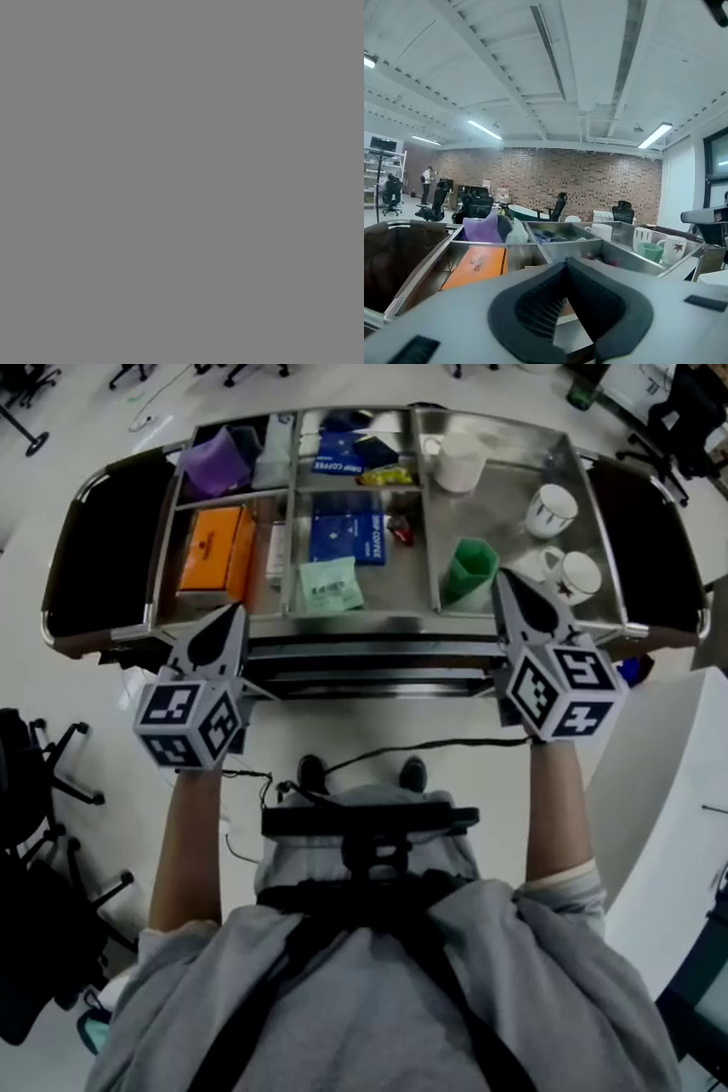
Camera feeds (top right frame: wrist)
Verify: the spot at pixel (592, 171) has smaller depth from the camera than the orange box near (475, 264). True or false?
false

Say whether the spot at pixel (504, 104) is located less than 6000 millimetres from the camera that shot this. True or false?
true

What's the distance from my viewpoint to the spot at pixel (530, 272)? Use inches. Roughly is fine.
3 inches

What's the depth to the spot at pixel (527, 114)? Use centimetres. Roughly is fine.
270 centimetres

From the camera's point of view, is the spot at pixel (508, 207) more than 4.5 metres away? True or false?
false

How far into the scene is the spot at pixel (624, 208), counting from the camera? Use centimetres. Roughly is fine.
225 centimetres

